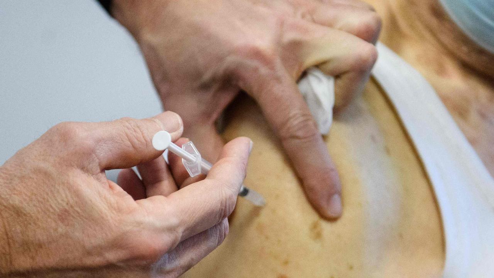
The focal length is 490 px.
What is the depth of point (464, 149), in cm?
37.8
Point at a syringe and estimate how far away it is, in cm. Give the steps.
Pixel: (198, 163)
Edges: (154, 135), (264, 204)
Span in pixels = √((264 - 154)² + (204 - 135)²) = 130 px
Physical span ≈ 7.3 cm
Distance from the camera = focal length · physical span / span in pixels = 490 · 7.3 / 130 = 27.5 cm
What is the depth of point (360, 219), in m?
0.331
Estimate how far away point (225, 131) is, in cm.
35.7
